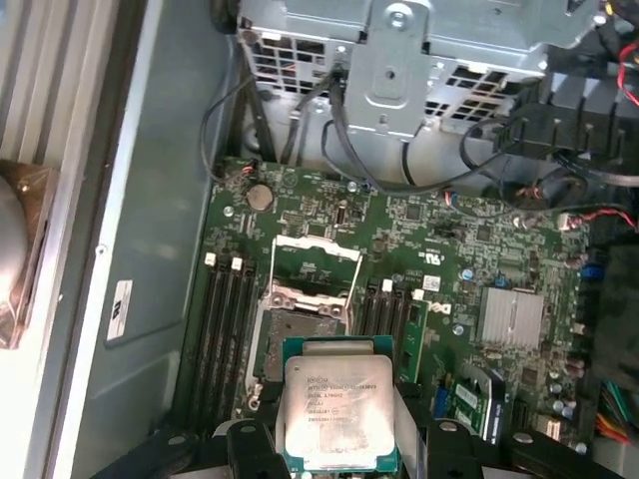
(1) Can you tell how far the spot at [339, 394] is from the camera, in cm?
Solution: About 15.6 centimetres.
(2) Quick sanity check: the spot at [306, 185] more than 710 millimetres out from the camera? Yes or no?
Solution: no
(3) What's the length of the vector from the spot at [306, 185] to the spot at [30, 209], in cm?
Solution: The distance is about 23.5 centimetres.
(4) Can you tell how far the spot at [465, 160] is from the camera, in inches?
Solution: The depth is 12.1 inches.
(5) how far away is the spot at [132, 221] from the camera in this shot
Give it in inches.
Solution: Roughly 8.0 inches.
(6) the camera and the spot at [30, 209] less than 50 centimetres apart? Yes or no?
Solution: yes
